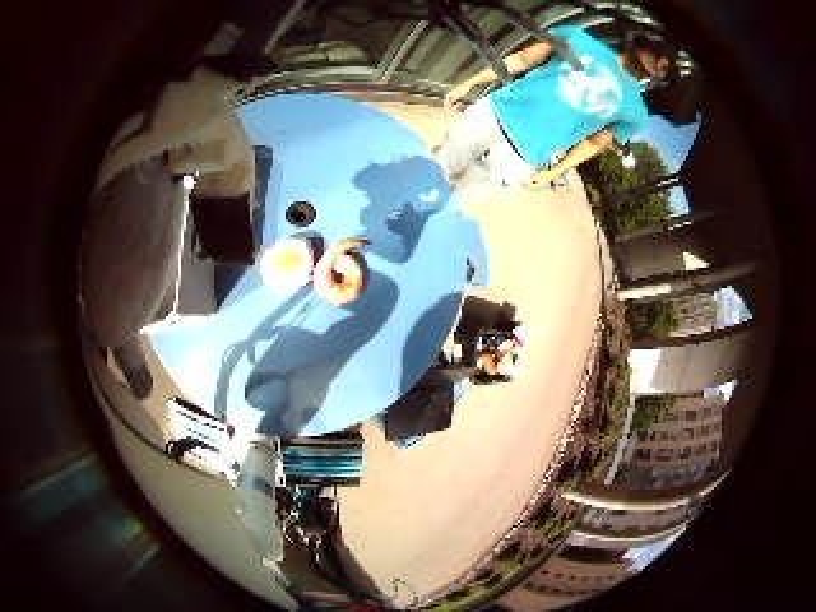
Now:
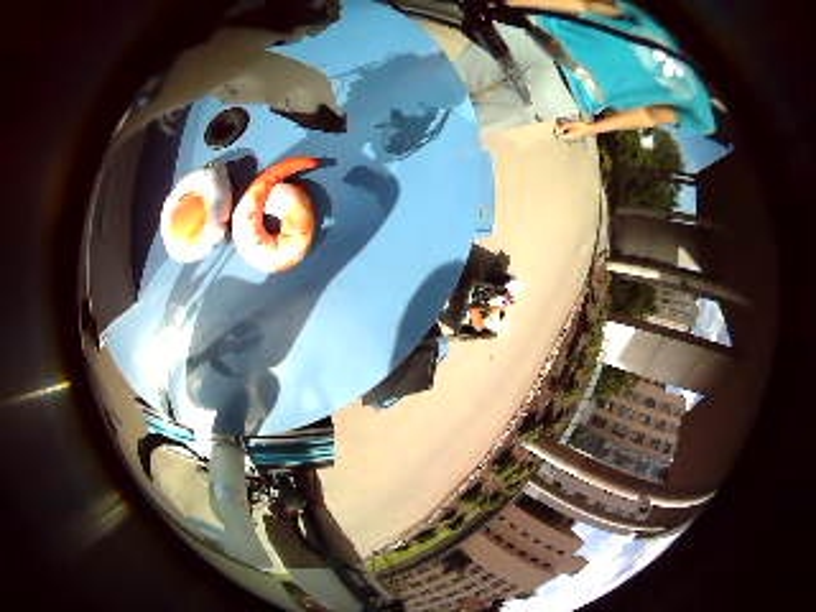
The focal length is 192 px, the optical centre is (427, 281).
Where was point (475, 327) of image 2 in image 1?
[489, 373]
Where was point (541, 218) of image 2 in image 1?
[540, 265]
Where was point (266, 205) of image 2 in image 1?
[334, 266]
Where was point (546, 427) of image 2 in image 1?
[586, 472]
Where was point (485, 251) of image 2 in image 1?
[488, 302]
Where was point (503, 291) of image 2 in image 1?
[512, 336]
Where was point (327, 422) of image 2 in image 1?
[357, 436]
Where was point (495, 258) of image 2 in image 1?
[501, 308]
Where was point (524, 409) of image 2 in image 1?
[558, 458]
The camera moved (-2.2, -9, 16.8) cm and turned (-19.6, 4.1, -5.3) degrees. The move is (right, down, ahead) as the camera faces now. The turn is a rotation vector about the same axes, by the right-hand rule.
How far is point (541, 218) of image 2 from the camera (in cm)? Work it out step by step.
Match in image 1: (540, 265)
Lens distortion: too large to triangulate
Estimated depth: about 221.3 cm
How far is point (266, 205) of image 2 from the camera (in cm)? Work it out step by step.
Match in image 1: (334, 266)
Lens distortion: too large to triangulate
Estimated depth: about 18.8 cm
